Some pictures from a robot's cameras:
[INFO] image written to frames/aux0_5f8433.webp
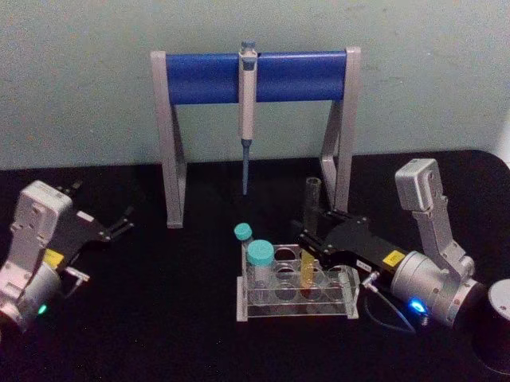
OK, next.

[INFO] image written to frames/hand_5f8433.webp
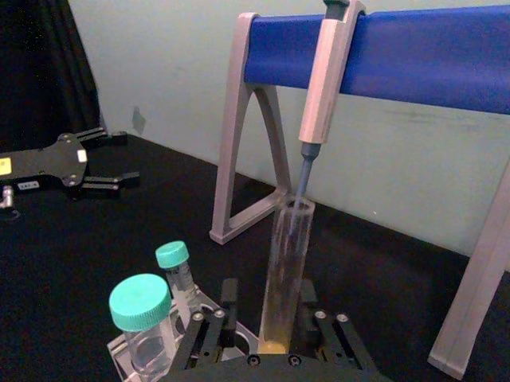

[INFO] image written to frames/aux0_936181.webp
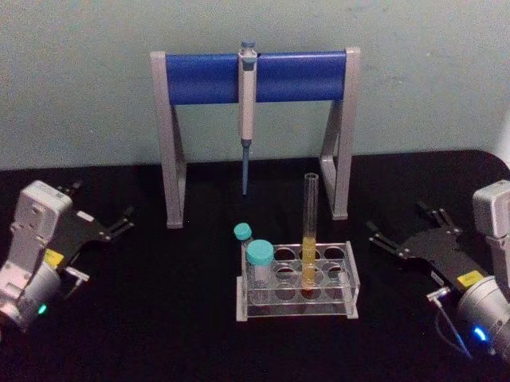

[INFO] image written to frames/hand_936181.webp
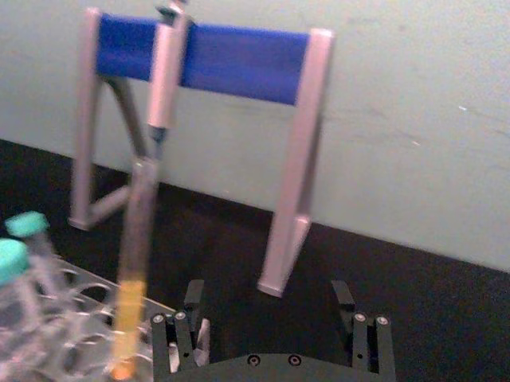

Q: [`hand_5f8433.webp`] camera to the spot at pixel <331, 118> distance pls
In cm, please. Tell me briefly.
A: The spot at pixel <331, 118> is at a depth of 28.3cm.
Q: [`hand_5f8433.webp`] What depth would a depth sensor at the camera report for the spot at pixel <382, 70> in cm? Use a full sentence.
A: The z-distance from the camera to the spot at pixel <382, 70> is 25.8cm.
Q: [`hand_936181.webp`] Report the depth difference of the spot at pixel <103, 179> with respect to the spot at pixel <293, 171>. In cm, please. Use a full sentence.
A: Relative to the camera, the spot at pixel <103, 179> is deeper than the spot at pixel <293, 171> by 24.7cm.
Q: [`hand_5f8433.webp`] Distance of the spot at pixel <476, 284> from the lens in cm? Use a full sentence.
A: The spot at pixel <476, 284> appears at a camera distance of 23.5cm.
